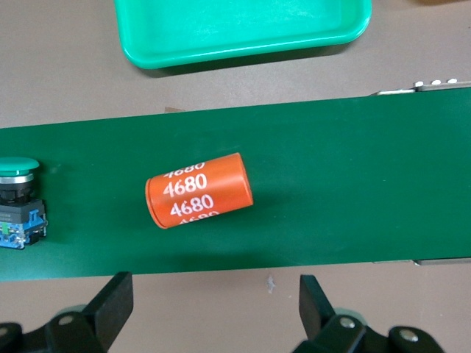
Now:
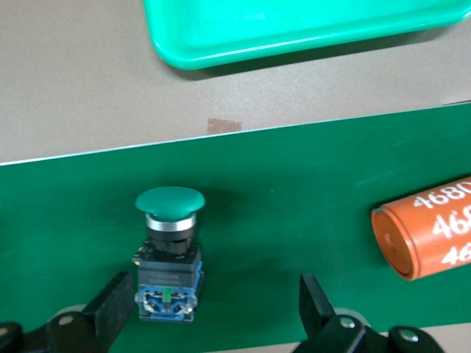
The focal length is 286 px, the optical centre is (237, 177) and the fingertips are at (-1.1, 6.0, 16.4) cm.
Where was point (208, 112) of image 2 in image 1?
[165, 102]
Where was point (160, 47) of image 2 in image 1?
[126, 51]
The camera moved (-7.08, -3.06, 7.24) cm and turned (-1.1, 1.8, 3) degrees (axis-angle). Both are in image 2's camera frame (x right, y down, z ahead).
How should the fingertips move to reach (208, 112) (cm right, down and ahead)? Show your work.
Match in image 1: (165, 102)
Lens distortion: small
Corrected for the turn = (165, 102) rotated by (1.1, -1.8, -3) degrees = (151, 100)
Shift in x = 151 − 208 = -57 px
Pixels from centre = 151 − 237 = -86 px
Depth = (focal length × move right − pixels from centre × move ahead) ÷ shift = (286 × (-7.08) − (-86) × 7.24) ÷ (-57) = (-2024.88 − (-622.64)) ÷ (-57) = -1402.24 ÷ (-57) = 24.6 cm
Right of the camera = (x − centre x) × depth ÷ focal length = (208 − 237) × 24.6 ÷ 286 = -2.5 cm
Down from the camera = (y − centre y) × depth ÷ focal length = (112 − 177) × 24.6 ÷ 286 = -5.6 cm
Offset = (right, down, depth) − fingertips = (-2.5, -5.6, 24.6) − (-1.1, 6.0, 16.4) = (-1.4, -11.6, 8.2) cm
Between the fingers? no
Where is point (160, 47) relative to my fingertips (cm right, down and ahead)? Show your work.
Match in image 1: (126, 51)
Lens distortion: small
Corrected for the turn = (126, 51) rotated by (1.1, -1.8, -3) degrees = (108, 49)
Shift in x = 108 − 160 = -52 px
Pixels from centre = 108 − 237 = -129 px
Depth = (focal length × move right − pixels from centre × move ahead) ÷ shift = (286 × (-7.08) − (-129) × 7.24) ÷ (-52) = (-2024.88 − (-933.96)) ÷ (-52) = -1090.92 ÷ (-52) = 21.0 cm
Right of the camera ≈ -5.7 cm
Down from the camera ≈ -9.7 cm
Offset = (right, down, depth) − fingertips = (-5.7, -9.7, 21.0) − (-1.1, 6.0, 16.4) = (-4.6, -15.7, 4.6) cm
Between the fingers? no
